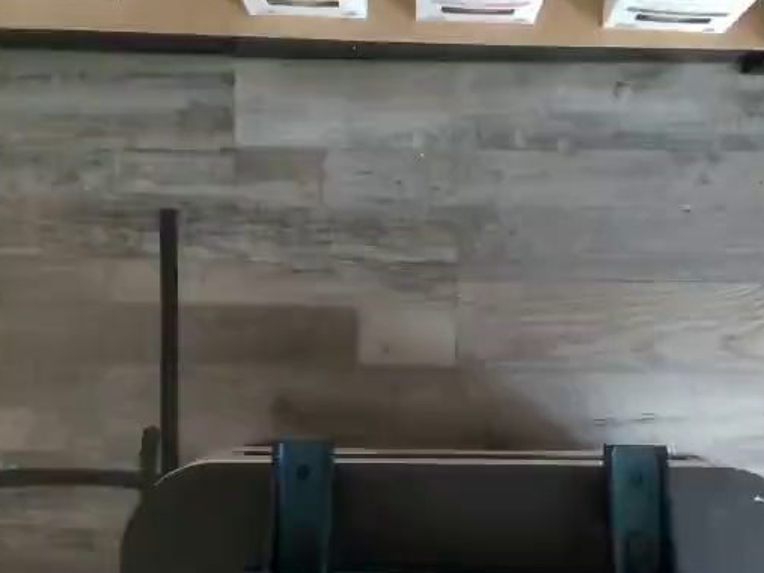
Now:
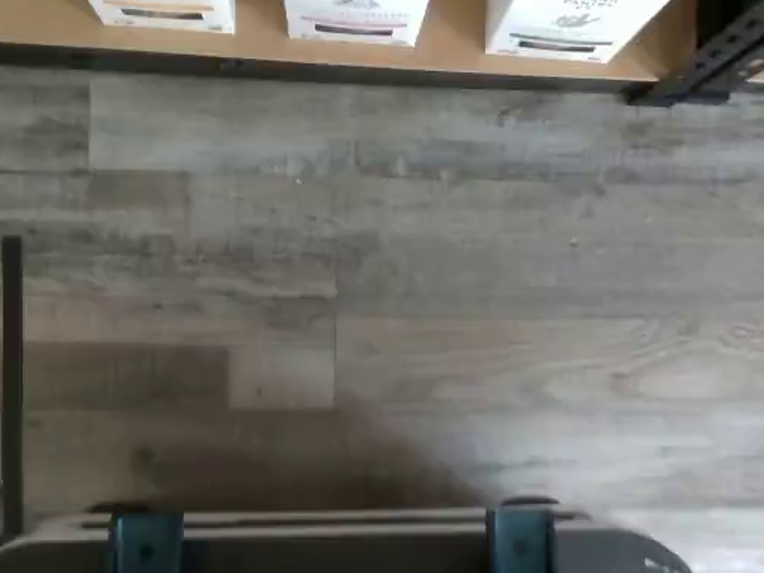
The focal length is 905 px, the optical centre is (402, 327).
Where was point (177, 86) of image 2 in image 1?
[312, 68]
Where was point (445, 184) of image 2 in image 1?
[562, 155]
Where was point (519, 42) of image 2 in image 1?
[636, 16]
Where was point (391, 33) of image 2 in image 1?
[512, 12]
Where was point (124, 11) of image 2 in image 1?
[268, 1]
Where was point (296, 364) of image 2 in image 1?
[419, 324]
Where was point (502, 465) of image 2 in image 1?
[615, 420]
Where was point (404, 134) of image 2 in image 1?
[522, 108]
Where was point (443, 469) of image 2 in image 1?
[558, 425]
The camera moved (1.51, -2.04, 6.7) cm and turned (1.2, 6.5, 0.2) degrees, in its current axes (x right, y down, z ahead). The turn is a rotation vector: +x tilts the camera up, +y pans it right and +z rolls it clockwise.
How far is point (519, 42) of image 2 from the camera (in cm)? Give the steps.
Match in image 1: (636, 16)
Lens distortion: small
Without the rotation = (636, 16) rotated by (-1.2, -6.5, -0.2) degrees = (527, 43)
Shift in x = 527 - 519 = 8 px, too small to triangulate
Depth by eye ≈ 83.4 cm
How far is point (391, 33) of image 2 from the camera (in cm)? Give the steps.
Match in image 1: (512, 12)
Lens distortion: small
Without the rotation = (512, 12) rotated by (-1.2, -6.5, -0.2) degrees = (407, 35)
Shift in x = 407 - 391 = 16 px
Pixels from centre = 407 - 402 = 5 px
Depth = (focal length · move right - pixels from centre · move ahead) / shift = (905 · 1.51 - 5 · 6.7) / 16 = (1366.55 - 33.5) / 16 = 1333.05 / 16 = 83.3 cm
